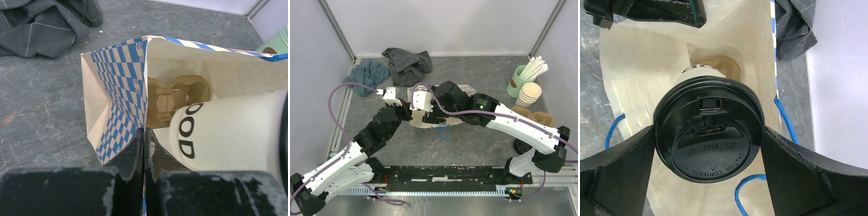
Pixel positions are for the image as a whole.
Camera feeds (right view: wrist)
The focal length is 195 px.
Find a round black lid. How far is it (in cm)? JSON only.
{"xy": [709, 155], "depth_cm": 14.4}
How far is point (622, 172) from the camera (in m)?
0.09
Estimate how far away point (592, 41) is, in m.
0.35
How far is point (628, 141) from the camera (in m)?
0.11
